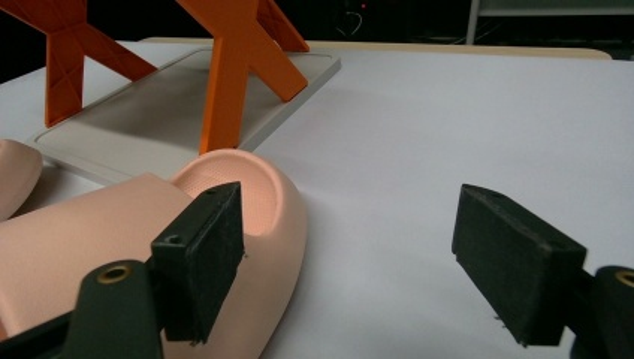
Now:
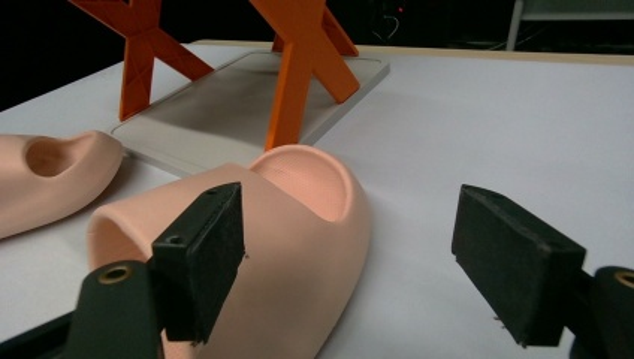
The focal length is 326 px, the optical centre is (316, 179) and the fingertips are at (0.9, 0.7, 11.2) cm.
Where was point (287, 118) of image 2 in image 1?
[223, 120]
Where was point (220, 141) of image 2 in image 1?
[156, 146]
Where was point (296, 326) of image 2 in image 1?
out of view
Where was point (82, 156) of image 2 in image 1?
out of view
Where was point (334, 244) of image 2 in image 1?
[260, 259]
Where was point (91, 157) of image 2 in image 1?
[2, 169]
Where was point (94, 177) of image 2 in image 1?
[8, 190]
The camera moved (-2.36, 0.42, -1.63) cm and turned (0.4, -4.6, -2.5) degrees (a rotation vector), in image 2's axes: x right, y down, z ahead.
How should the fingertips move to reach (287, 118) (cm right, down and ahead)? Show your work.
Match in image 1: (223, 120)
Lens distortion: small
With the camera's turn undone = (223, 120) rotated by (-0.4, 4.6, 2.5) degrees = (253, 120)
Parallax in x = 253 - 287 = -34 px
Pixels from centre = 253 - 316 = -63 px
Depth = (focal length * move right - pixels from centre * move ahead) / parallax = (326 * (-2.36) - (-63) * (-1.63)) / (-34) = (-769.36 - 102.69) / (-34) = -872.05 / (-34) = 25.6 cm
Right of the camera = (x - centre x) * depth / focal length = (287 - 316) * 25.6 / 326 = -2.3 cm
Down from the camera = (y - centre y) * depth / focal length = (118 - 179) * 25.6 / 326 = -4.8 cm
Offset = (right, down, depth) - fingertips = (-2.3, -4.8, 25.6) - (0.9, 0.7, 11.2) = (-3.2, -5.5, 14.4) cm
Is that point where the fingertips would close? no
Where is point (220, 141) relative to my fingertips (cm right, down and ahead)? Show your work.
Match in image 1: (156, 146)
Lens distortion: small
With the camera's turn undone = (156, 146) rotated by (-0.4, 4.6, 2.5) degrees = (189, 143)
Parallax in x = 189 - 220 = -31 px
Pixels from centre = 189 - 316 = -127 px
Depth = (focal length * move right - pixels from centre * move ahead) / parallax = (326 * (-2.36) - (-127) * (-1.63)) / (-31) = (-769.36 - 207.01) / (-31) = -976.37 / (-31) = 31.5 cm
Right of the camera = (x - centre x) * depth / focal length = (220 - 316) * 31.5 / 326 = -9.3 cm
Down from the camera = (y - centre y) * depth / focal length = (141 - 179) * 31.5 / 326 = -3.7 cm
Offset = (right, down, depth) - fingertips = (-9.3, -3.7, 31.5) - (0.9, 0.7, 11.2) = (-10.2, -4.4, 20.3) cm
Is that point where the fingertips would close? no
